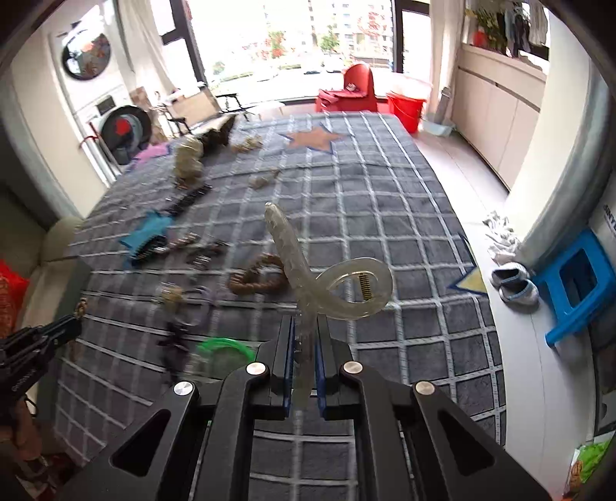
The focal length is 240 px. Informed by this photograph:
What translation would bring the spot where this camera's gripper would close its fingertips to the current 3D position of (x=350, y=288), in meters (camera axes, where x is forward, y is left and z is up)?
(0.089, -0.045, 0.013)

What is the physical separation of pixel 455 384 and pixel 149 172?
0.659 meters

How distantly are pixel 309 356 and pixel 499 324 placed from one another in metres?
0.957

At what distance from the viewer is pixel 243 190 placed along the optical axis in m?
0.330

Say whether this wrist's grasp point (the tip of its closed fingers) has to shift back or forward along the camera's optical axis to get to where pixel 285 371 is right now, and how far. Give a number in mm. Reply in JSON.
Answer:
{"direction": "back", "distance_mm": 54}

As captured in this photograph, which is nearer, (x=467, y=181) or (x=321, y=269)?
(x=321, y=269)

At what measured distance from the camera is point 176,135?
173.3cm

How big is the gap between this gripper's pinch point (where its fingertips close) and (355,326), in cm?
8.2

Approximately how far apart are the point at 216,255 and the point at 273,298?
0.092m

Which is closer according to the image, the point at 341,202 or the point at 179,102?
the point at 341,202

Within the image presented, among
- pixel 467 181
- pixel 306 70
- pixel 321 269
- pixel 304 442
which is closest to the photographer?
pixel 304 442

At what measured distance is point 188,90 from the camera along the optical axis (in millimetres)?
1359

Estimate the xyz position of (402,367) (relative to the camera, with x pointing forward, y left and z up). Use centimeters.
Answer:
(16.9, -8.3, -8.5)

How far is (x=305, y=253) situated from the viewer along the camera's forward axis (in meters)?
0.248

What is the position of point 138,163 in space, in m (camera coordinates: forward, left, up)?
(0.519, 0.471, 0.288)

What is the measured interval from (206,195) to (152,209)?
0.365 feet

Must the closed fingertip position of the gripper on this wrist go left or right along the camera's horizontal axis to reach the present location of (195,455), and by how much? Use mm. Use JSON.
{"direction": "left", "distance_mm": 33}

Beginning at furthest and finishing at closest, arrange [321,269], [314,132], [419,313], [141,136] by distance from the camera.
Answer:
1. [141,136]
2. [314,132]
3. [321,269]
4. [419,313]

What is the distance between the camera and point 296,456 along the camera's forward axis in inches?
5.38

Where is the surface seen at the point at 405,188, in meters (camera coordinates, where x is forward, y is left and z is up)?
(0.296, -0.144, 0.105)

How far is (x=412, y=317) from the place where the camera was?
0.192 meters

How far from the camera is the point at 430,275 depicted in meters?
0.214

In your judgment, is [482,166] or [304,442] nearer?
[304,442]

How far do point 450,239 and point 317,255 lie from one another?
6.24 inches

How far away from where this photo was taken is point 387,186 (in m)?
0.300

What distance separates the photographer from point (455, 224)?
0.817 feet

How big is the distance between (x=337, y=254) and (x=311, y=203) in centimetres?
8.6
